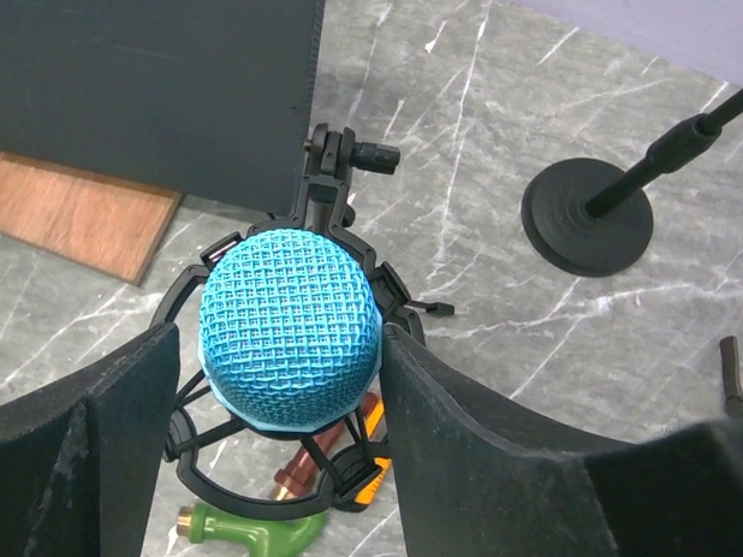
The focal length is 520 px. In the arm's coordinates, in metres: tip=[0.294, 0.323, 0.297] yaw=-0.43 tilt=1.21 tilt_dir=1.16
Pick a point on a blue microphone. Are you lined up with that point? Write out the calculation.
Blue microphone: at (291, 318)
Spot straight below the gripper: (275, 333)
Gap right in the picture ≈ 0.006 m
Gap up in the picture ≈ -0.004 m
Picture right, in the arm's axes = (cos(yaw), sin(yaw)) = (cos(-0.43), sin(-0.43)) = (0.909, -0.417)
Picture up, in the arm's axes = (-sin(yaw), cos(yaw)) = (0.417, 0.909)
Move = gap right × picture right + gap up × picture up = 0.006 × (0.909, -0.417) + (-0.004) × (0.417, 0.909) = (0.004, -0.006) m
New position = tip + move = (0.294, 0.323) + (0.004, -0.006) = (0.298, 0.317) m
Distance to move = √(0.004² + (-0.006)²) = 0.007 m
Lined up (within 0.02 m)? 0.007 < 0.02, so yes
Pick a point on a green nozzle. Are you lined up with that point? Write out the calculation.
Green nozzle: at (198, 528)
Spot straight below the gripper: (275, 333)
Gap right in the picture ≈ -0.077 m
Gap up in the picture ≈ -0.085 m
Picture right, in the arm's axes = (cos(yaw), sin(yaw)) = (cos(-0.43), sin(-0.43)) = (0.909, -0.417)
Picture up, in the arm's axes = (-sin(yaw), cos(yaw)) = (0.417, 0.909)
Move = gap right × picture right + gap up × picture up = -0.077 × (0.909, -0.417) + (-0.085) × (0.417, 0.909) = (-0.105, -0.045) m
New position = tip + move = (0.294, 0.323) + (-0.105, -0.045) = (0.189, 0.278) m
Distance to move = √((-0.105)² + (-0.045)²) = 0.114 m
Lined up (within 0.02 m)? 0.114 ≥ 0.02, so no
